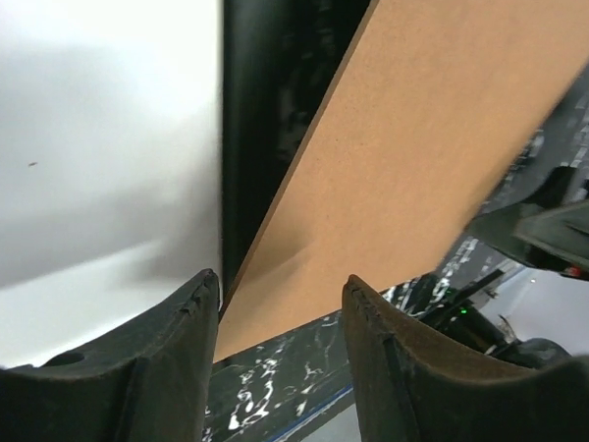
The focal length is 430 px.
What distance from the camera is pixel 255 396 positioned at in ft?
1.099

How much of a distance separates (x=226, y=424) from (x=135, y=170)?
266mm

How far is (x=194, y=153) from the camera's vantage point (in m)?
0.148

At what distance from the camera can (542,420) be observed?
3.9 centimetres

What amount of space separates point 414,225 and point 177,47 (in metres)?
0.214

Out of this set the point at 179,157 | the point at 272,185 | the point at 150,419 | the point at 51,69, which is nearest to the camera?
the point at 150,419

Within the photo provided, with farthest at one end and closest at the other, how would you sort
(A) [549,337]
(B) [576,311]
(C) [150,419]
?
(A) [549,337], (B) [576,311], (C) [150,419]

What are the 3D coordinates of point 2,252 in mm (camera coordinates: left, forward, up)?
(89, 126, -10)

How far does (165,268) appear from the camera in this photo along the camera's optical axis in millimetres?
171

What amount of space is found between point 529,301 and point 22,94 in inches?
32.98

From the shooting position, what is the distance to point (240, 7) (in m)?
0.127

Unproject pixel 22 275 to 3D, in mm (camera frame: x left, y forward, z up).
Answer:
(88, 134, -18)

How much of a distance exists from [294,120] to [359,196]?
6.3 centimetres

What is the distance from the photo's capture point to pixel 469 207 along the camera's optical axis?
361mm

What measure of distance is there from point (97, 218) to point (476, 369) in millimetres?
121

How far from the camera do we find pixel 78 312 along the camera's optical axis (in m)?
0.156

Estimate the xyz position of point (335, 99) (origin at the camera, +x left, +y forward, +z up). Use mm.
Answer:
(-15, 154, 44)

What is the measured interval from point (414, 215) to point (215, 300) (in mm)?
186

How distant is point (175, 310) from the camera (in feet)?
0.334

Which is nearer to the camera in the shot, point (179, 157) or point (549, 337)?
point (179, 157)

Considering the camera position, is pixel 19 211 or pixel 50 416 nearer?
pixel 50 416

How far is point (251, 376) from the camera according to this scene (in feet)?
1.023

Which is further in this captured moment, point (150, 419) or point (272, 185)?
point (272, 185)
